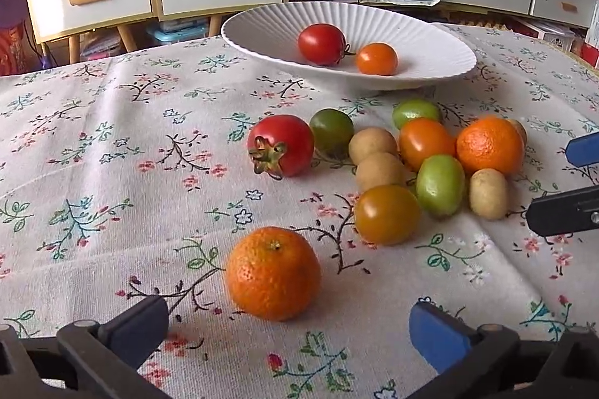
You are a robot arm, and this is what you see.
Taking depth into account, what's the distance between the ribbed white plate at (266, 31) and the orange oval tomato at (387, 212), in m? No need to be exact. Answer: 0.23 m
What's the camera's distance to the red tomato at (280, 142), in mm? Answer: 203 mm
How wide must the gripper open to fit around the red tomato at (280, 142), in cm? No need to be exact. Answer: 4 cm
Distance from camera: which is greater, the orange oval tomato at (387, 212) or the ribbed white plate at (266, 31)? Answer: The ribbed white plate
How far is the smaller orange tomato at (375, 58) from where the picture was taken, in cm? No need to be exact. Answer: 30 cm
